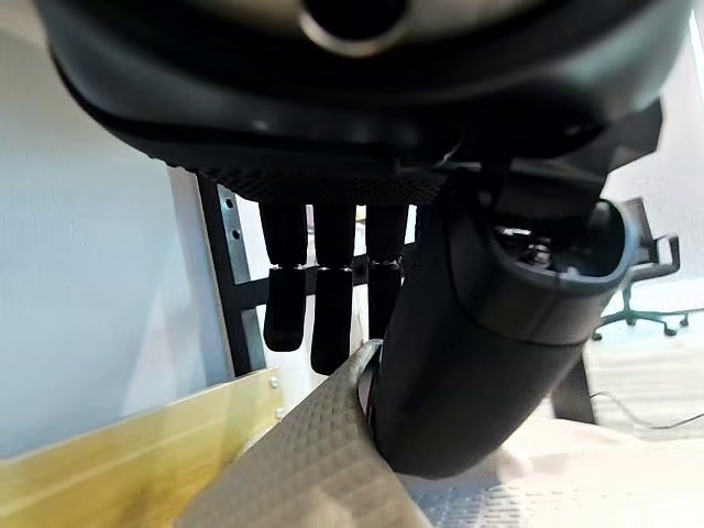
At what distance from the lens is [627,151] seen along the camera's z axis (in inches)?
1.99

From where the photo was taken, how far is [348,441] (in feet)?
0.265

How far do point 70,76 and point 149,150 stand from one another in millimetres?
14

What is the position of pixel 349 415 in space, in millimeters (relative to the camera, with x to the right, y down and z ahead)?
(-5, 36, 86)

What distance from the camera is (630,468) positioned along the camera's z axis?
104 mm

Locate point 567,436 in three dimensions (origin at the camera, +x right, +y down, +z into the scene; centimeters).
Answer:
(7.7, 6.1, 12.8)

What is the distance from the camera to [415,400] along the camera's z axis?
68 mm

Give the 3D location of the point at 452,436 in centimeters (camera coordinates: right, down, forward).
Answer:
(1.8, 3.4, 7.1)

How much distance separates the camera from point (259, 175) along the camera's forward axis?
0.070 meters

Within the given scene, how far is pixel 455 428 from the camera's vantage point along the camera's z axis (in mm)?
69

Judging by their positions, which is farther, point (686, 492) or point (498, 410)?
point (686, 492)

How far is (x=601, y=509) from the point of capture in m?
0.091

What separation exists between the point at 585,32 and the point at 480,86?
0.041 ft

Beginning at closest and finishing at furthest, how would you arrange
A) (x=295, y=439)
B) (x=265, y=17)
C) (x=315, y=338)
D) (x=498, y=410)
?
(x=265, y=17) → (x=498, y=410) → (x=295, y=439) → (x=315, y=338)

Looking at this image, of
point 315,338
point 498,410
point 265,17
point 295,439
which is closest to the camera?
point 265,17

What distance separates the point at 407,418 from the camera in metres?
0.072

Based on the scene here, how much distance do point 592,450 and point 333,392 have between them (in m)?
0.092

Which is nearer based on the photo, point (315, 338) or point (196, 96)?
point (196, 96)

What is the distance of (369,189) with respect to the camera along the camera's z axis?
8.4 cm

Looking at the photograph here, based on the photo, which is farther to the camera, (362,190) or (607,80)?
(362,190)

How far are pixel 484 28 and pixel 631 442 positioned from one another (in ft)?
0.480

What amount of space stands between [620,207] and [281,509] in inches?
3.61
